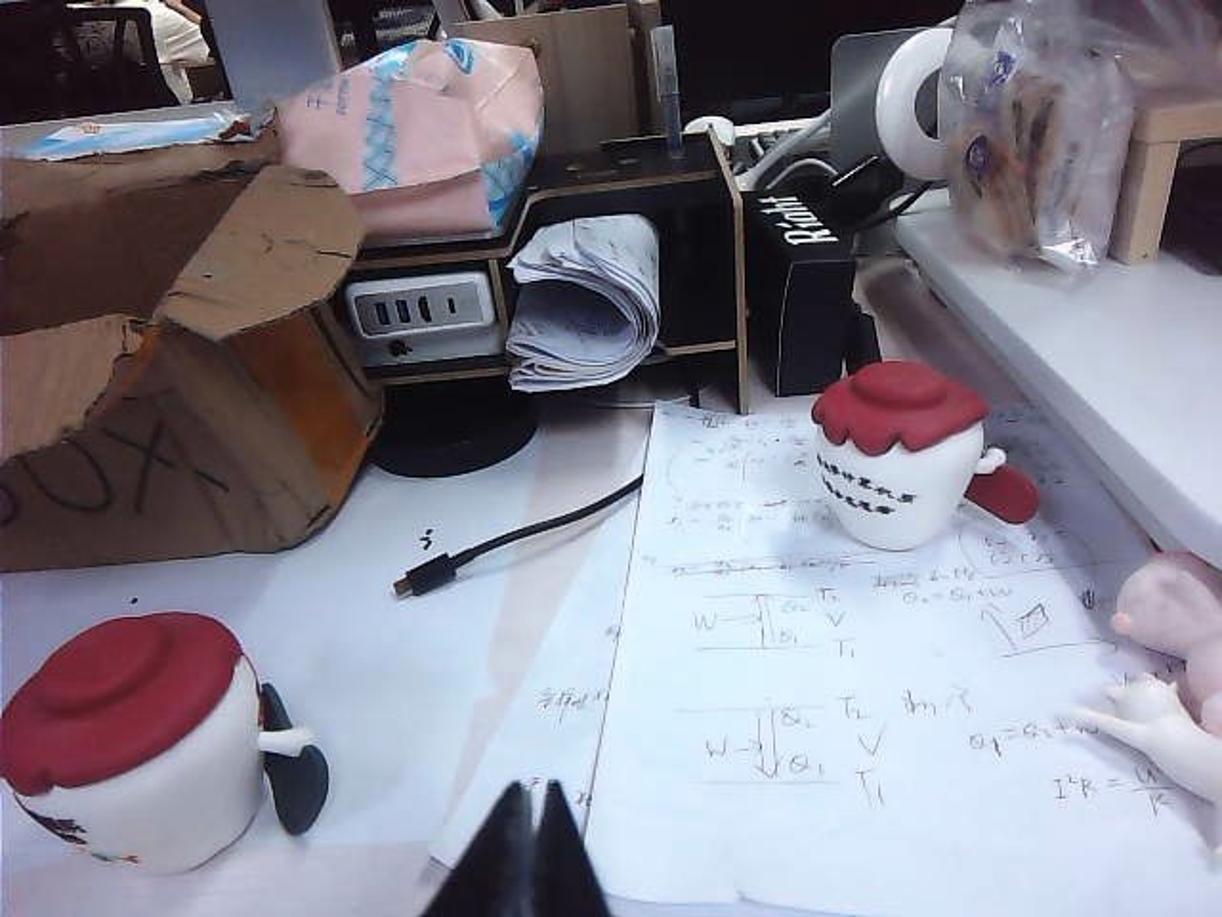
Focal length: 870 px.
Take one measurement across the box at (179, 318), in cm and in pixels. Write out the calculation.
Real span: about 19.0 cm
Edge pixels: (169, 150), (194, 554)
Apparent span = sqrt((194 - 169)^2 + (554 - 150)^2) = 405 px
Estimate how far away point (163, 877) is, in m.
0.266
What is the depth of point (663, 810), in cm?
26.7
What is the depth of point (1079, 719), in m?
0.284
